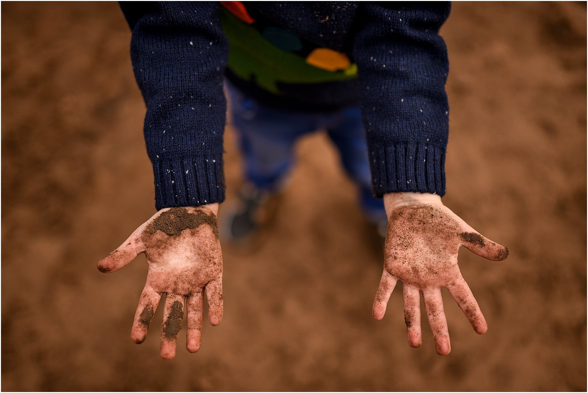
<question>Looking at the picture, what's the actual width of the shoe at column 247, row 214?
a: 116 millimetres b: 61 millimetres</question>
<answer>b</answer>
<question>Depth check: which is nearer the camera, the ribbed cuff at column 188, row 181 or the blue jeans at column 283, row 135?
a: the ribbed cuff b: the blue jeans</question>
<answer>a</answer>
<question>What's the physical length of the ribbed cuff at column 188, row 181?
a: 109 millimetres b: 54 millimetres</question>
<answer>b</answer>
